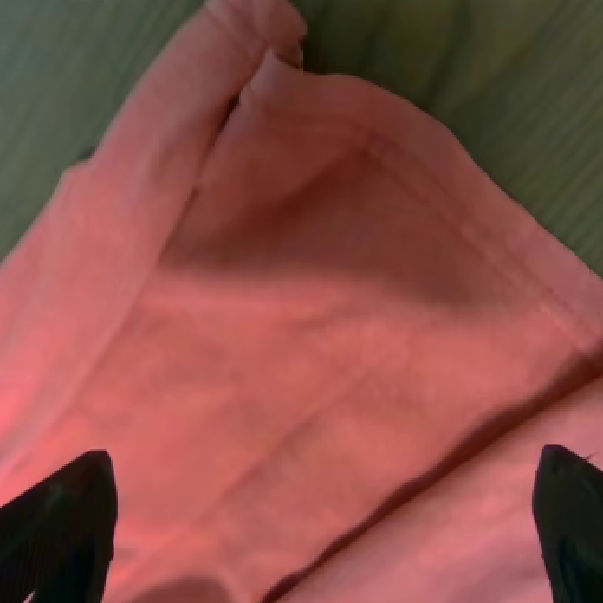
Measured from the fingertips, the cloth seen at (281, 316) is 94 millimetres away.
